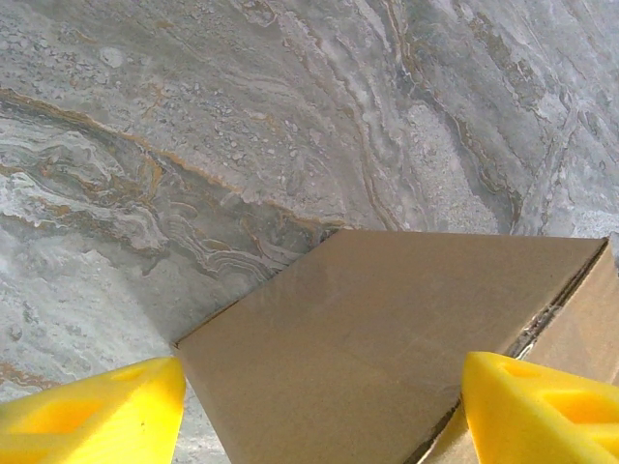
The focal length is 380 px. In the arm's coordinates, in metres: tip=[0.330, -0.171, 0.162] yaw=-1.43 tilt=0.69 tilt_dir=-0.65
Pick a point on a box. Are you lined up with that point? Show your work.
Box: at (334, 364)
Where the gripper would land if lowered straight down: (192, 297)
Gap right in the image ≈ 0.018 m
Gap up in the image ≈ -0.008 m
Image right, in the arm's axes = (cos(yaw), sin(yaw)) = (cos(-1.43), sin(-1.43)) = (0.140, -0.990)
Image up, in the arm's axes = (-sin(yaw), cos(yaw)) = (0.990, 0.140)
Move = gap right × image right + gap up × image up = 0.018 × (0.140, -0.990) + (-0.008) × (0.990, 0.140) = (-0.005, -0.019) m
New position = tip + move = (0.330, -0.171) + (-0.005, -0.019) = (0.325, -0.190) m
Distance to move = √((-0.005)² + (-0.019)²) = 0.01965 m
Lined up (within 0.02 m)? 0.01965 < 0.02, so yes
